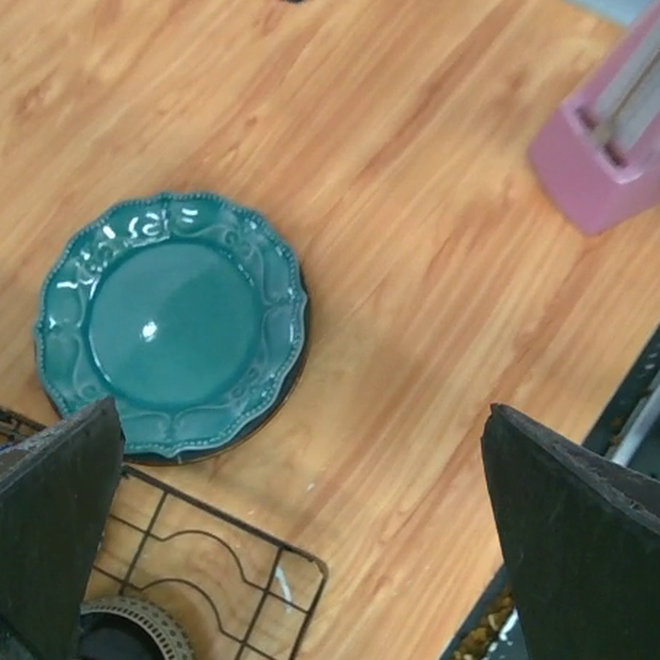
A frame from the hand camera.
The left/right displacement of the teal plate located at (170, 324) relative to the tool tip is 10 centimeters to the left.
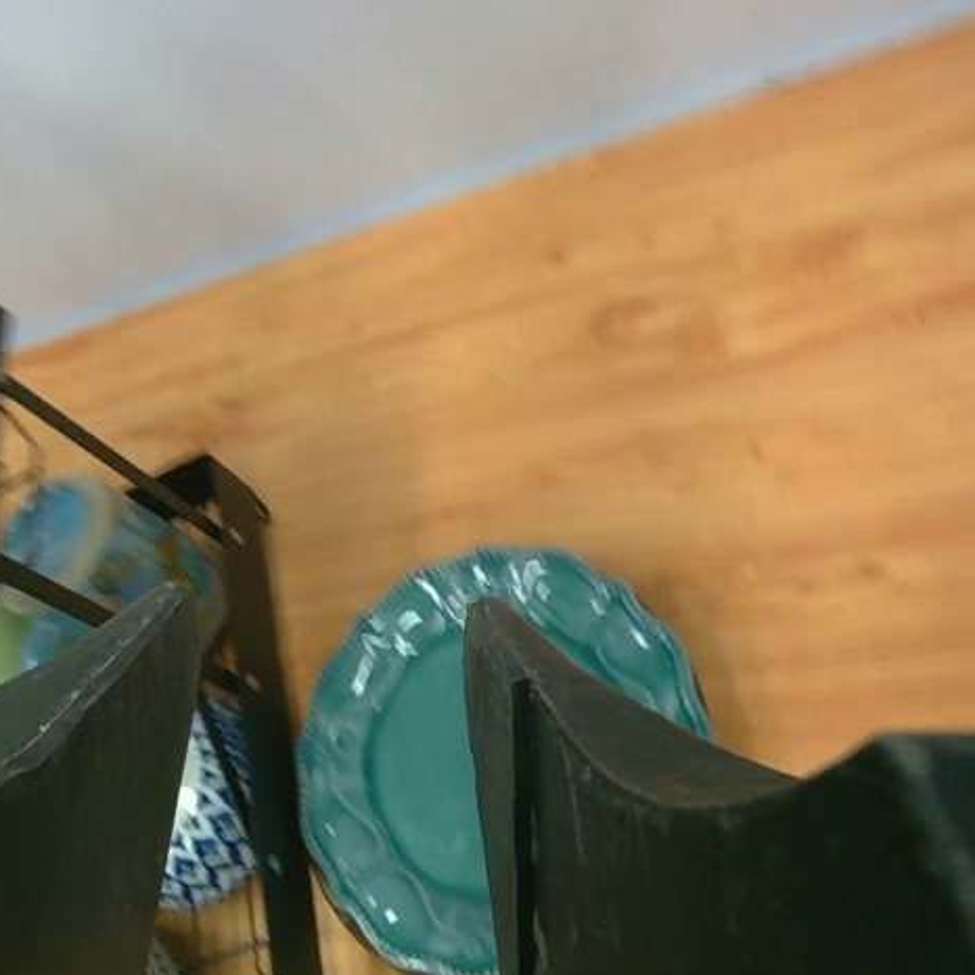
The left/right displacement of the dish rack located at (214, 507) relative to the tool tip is 9 centimeters to the left.
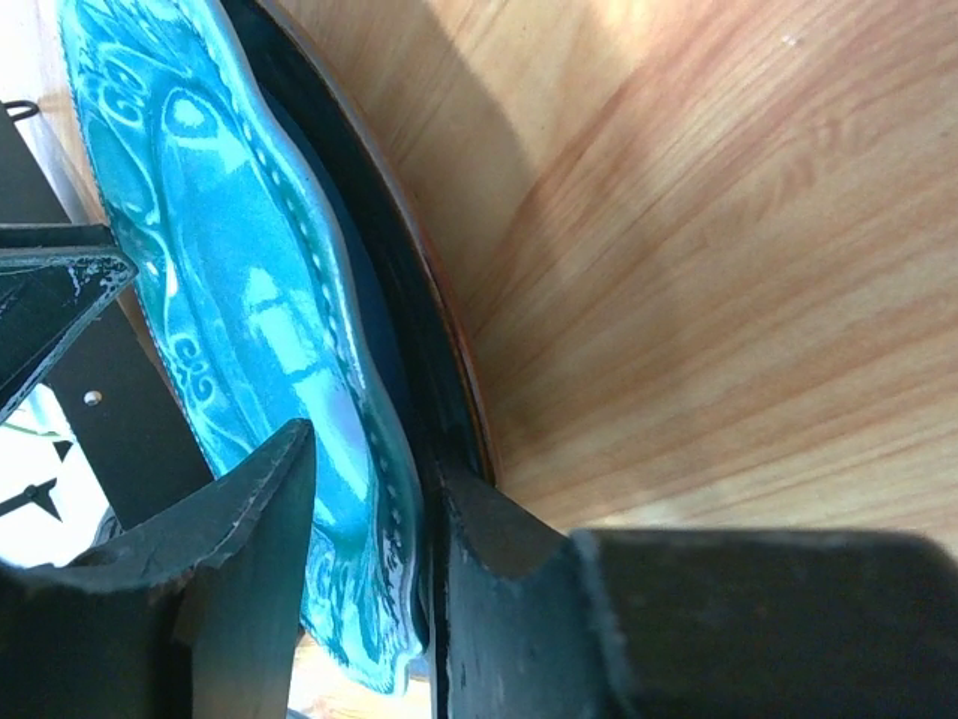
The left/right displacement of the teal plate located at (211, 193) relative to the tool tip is 5 centimeters to the left.
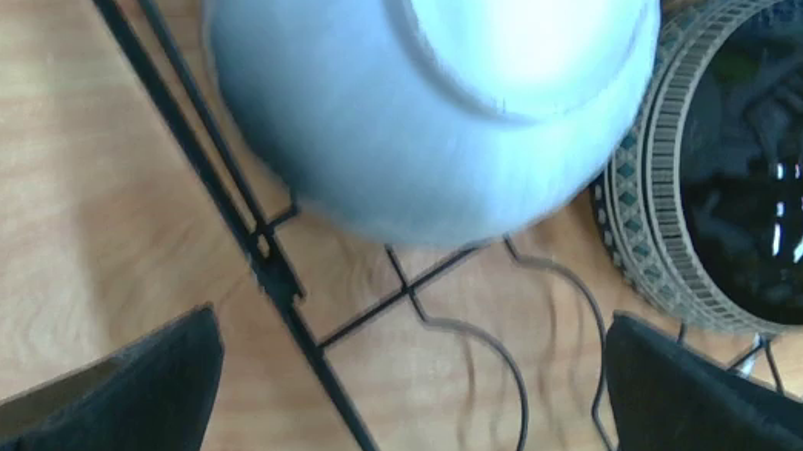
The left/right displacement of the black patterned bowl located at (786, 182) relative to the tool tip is 9 centimeters to the right.
